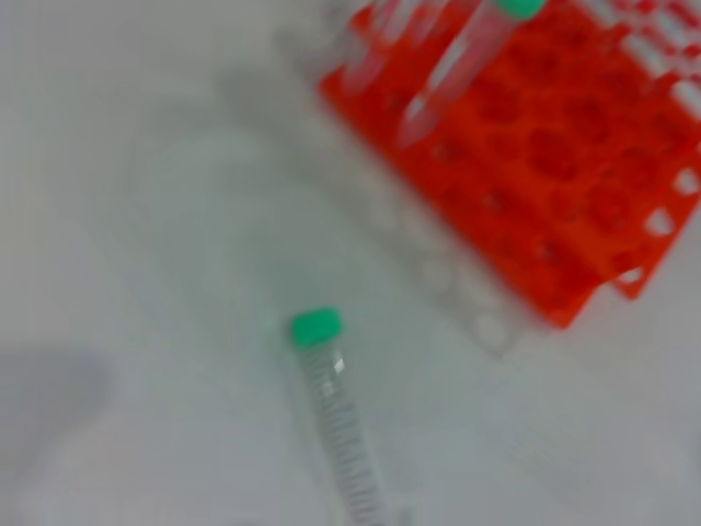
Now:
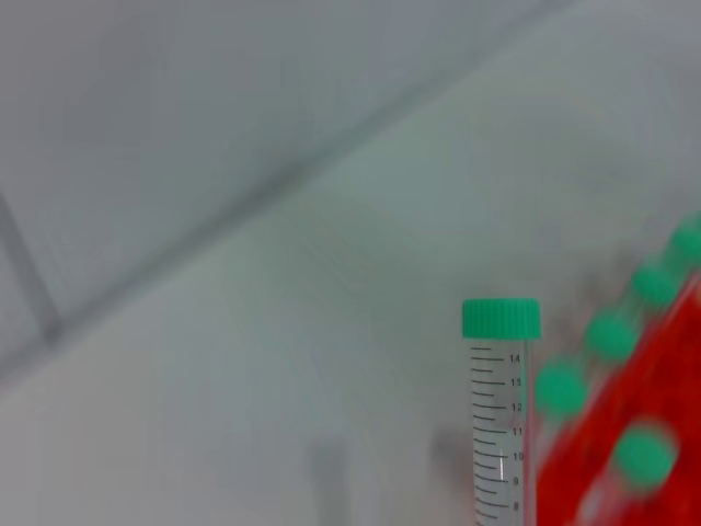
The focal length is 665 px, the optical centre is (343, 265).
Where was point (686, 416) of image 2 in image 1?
[529, 57]
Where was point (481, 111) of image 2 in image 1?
out of view
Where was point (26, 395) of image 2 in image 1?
out of view
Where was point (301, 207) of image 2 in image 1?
out of view
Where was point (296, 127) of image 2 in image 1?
out of view
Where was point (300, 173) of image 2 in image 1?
out of view
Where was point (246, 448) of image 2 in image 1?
[50, 41]
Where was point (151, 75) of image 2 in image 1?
out of view
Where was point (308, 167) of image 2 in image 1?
out of view
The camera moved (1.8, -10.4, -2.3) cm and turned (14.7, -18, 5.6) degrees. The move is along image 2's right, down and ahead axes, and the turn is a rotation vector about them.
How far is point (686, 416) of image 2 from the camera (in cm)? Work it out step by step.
In image 1: (529, 57)
Lens distortion: small
Without the rotation = (529, 57) rotated by (-14.7, 18, -5.6) degrees = (752, 189)
Shift in y = 189 - 416 = -227 px
Pixels from centre = 189 - 265 = -76 px
Depth = (focal length · move down - pixels from centre · move ahead) / shift = (665 · (-10.4) - (-76) · (-2.3)) / (-227) = (-6916 - 174.8) / (-227) = -7090.8 / (-227) = 31.2 cm
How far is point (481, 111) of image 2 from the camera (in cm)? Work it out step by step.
In image 1: out of view, so can't triangulate
Depth by eye ≈ 50.3 cm
